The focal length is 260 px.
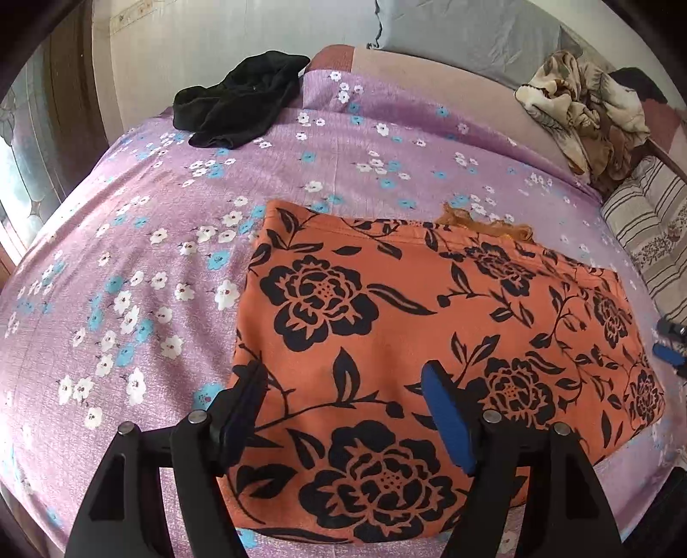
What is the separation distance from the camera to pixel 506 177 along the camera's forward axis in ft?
1.409

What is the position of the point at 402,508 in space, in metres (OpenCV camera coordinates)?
(0.031, 0.109, 0.100)

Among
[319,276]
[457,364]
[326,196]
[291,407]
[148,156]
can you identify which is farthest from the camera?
[148,156]

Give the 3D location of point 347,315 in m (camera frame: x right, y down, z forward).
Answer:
(0.003, 0.013, 0.175)

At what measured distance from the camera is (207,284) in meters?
0.213

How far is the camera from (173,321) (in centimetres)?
18.5

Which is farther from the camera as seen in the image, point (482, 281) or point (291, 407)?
point (482, 281)

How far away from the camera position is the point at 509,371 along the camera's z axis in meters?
0.160

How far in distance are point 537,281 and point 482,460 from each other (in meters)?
0.231

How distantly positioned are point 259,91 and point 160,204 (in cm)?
35.8

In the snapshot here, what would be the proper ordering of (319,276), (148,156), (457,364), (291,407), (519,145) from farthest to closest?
(519,145) → (148,156) → (319,276) → (457,364) → (291,407)

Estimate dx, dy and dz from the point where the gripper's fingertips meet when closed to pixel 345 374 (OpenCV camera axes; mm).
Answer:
(2, 12, 20)

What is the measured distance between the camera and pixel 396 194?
330 millimetres

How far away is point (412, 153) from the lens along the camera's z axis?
0.420 meters

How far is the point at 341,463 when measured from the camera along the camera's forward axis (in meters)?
0.116

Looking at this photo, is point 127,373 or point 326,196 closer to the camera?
point 127,373

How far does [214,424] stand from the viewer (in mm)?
69

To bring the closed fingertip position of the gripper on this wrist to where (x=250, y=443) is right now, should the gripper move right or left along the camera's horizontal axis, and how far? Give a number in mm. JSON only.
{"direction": "left", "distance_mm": 49}

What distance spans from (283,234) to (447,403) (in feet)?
0.594

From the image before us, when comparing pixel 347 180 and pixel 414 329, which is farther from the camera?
pixel 347 180

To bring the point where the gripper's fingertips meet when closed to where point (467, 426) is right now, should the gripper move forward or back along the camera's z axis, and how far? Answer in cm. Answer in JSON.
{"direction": "back", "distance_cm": 6.1}

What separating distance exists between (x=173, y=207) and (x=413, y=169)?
1.200 ft

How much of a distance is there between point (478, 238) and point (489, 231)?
40 millimetres

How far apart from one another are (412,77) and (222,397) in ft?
2.062

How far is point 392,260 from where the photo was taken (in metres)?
0.214

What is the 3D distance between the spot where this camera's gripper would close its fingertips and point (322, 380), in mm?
27

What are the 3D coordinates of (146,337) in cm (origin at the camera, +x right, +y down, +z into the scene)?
(-15.7, 3.4, 16.7)
